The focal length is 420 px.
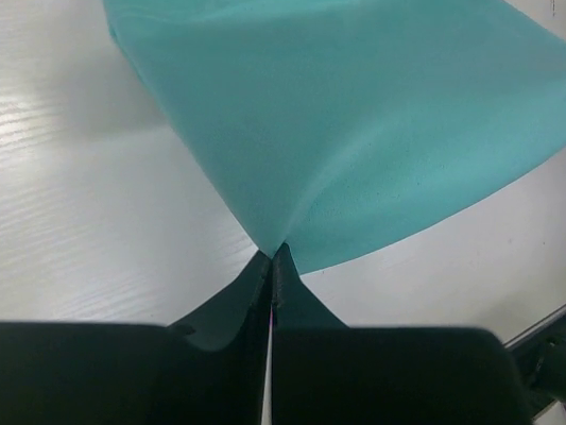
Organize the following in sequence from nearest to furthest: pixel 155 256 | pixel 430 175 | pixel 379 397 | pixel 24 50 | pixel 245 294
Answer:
pixel 379 397, pixel 245 294, pixel 430 175, pixel 24 50, pixel 155 256

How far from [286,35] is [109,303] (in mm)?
185

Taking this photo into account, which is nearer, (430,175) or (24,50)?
(430,175)

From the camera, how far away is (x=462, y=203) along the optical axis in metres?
0.19

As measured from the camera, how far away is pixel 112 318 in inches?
9.96

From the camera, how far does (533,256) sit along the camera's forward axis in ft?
1.43

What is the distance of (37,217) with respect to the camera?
0.22 meters

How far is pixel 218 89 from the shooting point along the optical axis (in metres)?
0.20

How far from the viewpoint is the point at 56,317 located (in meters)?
0.24

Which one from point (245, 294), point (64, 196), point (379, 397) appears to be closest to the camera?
point (379, 397)

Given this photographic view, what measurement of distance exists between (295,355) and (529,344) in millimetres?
515

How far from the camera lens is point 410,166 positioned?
0.548 ft

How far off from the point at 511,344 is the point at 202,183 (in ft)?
1.27

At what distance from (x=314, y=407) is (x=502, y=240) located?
1.419 feet

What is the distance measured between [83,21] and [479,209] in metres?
0.34

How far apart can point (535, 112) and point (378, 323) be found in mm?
219

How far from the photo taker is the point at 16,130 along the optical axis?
8.31 inches

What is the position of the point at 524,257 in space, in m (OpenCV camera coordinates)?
(0.251, 0.047, 0.428)

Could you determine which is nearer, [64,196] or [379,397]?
[379,397]

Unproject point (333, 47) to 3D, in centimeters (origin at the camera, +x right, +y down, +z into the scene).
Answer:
(2.7, -8.9, 22.1)

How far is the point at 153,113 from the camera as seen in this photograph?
0.782 feet

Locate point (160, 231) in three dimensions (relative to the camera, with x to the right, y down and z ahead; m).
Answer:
(-0.074, 0.011, 0.255)

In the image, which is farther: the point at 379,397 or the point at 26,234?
the point at 26,234
